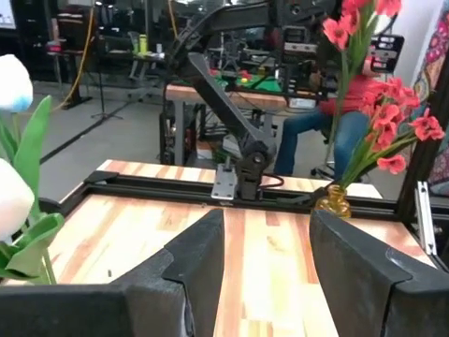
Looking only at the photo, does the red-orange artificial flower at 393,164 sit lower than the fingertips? no
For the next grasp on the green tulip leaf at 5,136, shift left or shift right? left
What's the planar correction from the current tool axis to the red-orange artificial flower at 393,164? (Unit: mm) right 206 mm and down 81 mm
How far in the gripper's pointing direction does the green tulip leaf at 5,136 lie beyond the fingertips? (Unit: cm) about 14.8 cm
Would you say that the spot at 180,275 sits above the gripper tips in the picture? no
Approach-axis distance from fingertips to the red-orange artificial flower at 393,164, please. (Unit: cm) about 31.0 cm
